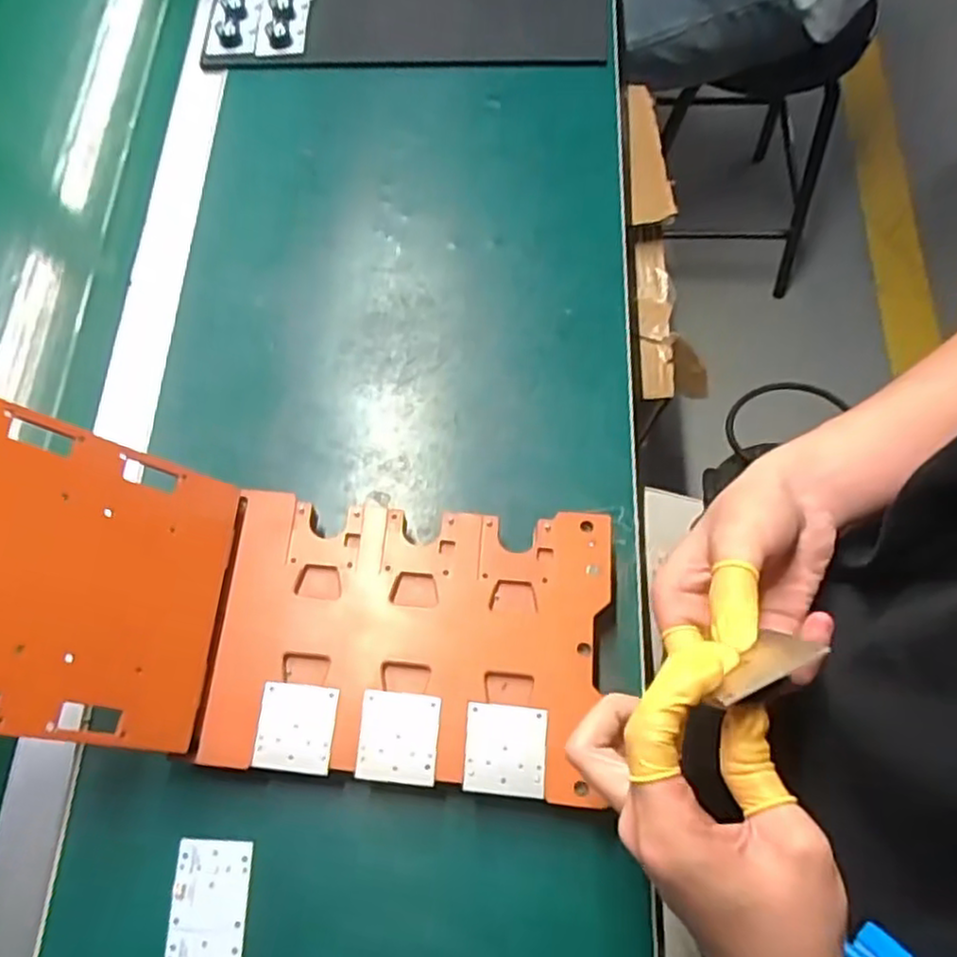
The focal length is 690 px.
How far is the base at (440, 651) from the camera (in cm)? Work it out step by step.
Edge pixels: (215, 648), (595, 648)
Physical size: about 23.6 cm
Size in pixels = 595 - 215 = 380 px
Depth = focal length * physical size / size in pixels = 690 * 23.6 / 380 = 42.9 cm
